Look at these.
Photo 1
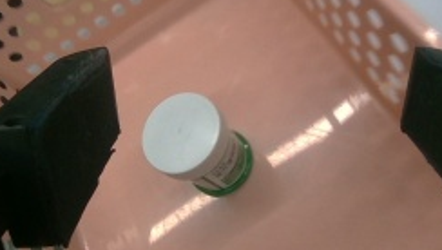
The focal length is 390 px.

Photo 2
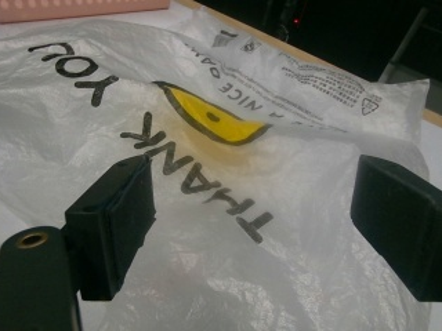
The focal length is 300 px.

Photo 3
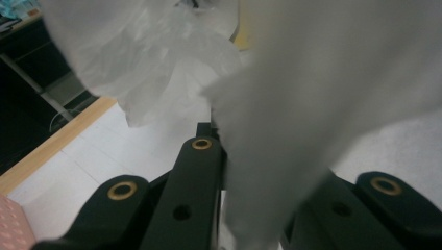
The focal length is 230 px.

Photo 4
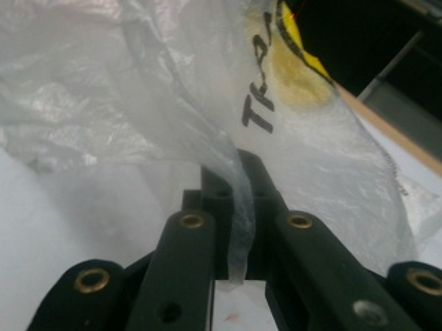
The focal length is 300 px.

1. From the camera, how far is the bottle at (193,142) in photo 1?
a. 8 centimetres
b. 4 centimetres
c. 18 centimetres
c. 18 centimetres
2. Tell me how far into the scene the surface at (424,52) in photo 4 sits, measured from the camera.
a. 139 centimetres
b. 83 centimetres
a. 139 centimetres
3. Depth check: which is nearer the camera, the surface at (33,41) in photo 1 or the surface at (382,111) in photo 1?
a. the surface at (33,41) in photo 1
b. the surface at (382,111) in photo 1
b. the surface at (382,111) in photo 1
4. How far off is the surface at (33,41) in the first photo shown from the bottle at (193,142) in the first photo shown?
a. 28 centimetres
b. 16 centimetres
b. 16 centimetres
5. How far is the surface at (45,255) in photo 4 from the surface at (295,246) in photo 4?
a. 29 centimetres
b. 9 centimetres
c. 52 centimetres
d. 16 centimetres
d. 16 centimetres
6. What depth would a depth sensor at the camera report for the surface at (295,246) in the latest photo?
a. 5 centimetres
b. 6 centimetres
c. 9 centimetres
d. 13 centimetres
b. 6 centimetres
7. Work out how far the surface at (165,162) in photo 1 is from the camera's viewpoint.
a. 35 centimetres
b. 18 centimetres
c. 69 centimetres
b. 18 centimetres
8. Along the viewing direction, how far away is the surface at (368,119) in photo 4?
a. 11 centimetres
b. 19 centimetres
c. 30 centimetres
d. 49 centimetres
d. 49 centimetres
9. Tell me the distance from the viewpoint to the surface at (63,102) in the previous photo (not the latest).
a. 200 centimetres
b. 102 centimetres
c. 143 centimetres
c. 143 centimetres
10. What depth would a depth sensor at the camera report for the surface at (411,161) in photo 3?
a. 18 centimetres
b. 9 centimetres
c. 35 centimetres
a. 18 centimetres
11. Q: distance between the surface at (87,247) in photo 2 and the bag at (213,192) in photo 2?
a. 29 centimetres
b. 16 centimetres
b. 16 centimetres
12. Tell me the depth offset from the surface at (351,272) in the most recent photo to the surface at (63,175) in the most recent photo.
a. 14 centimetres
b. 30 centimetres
a. 14 centimetres
